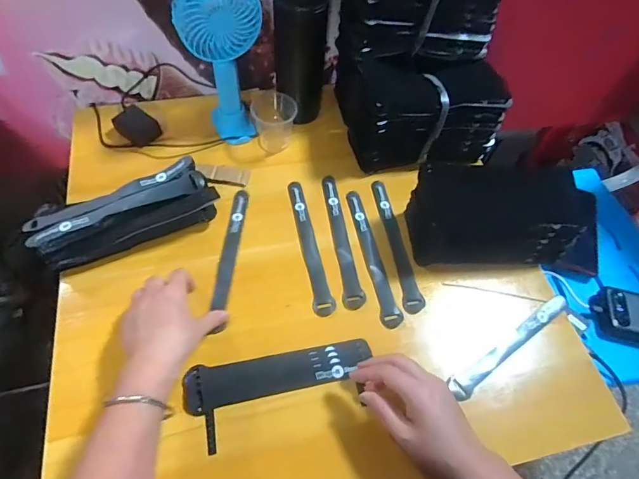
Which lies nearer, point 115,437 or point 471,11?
point 115,437

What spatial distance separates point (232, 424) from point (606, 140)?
130.0 centimetres

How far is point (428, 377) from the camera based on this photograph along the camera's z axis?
39.0cm

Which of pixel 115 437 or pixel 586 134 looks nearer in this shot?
pixel 115 437

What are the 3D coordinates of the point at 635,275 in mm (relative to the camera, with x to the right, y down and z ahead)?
(568, 64, 734)

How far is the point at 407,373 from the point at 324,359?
4.11 inches

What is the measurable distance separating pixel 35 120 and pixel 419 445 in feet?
2.461

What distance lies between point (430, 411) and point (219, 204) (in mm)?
361

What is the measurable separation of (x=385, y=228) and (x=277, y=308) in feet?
0.602

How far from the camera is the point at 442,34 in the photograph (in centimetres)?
57.4

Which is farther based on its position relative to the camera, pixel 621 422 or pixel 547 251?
pixel 547 251

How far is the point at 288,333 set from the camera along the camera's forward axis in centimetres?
47.6

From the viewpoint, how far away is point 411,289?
51.8cm

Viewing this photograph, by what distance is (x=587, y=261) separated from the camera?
2.294 ft

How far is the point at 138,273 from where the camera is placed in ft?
1.650

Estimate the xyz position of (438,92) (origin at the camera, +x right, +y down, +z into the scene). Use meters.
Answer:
(0.162, -0.200, 0.558)

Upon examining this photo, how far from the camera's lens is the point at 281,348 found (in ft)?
1.534

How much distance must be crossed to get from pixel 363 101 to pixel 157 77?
347 millimetres

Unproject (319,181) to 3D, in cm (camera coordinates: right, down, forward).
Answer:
(0.0, -8.4, 59.3)

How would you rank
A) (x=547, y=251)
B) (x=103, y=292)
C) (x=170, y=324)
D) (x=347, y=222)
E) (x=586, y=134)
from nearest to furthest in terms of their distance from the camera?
1. (x=170, y=324)
2. (x=103, y=292)
3. (x=347, y=222)
4. (x=547, y=251)
5. (x=586, y=134)

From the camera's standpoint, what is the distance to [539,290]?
553 mm

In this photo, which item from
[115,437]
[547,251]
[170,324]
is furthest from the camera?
[547,251]

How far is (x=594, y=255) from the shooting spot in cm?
70.2
